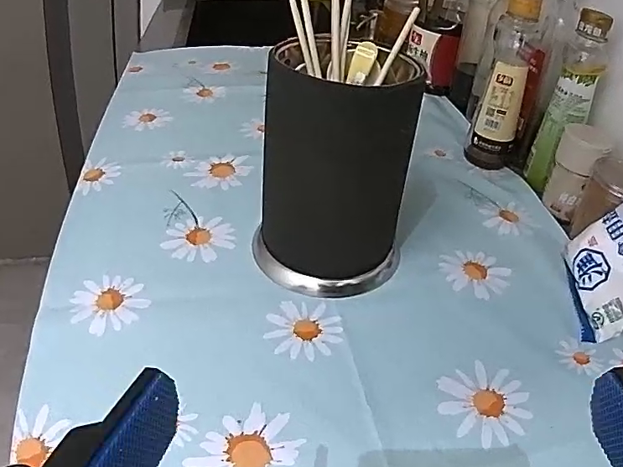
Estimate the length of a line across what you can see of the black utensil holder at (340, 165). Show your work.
Physical size ≈ 9.9 cm
Edge pixels: (264, 160), (404, 182)
Size in pixels = √((404 − 264)² + (182 − 160)²) = 142 px
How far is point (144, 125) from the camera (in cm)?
54.6
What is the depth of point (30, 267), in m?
1.45
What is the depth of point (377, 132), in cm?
31.7
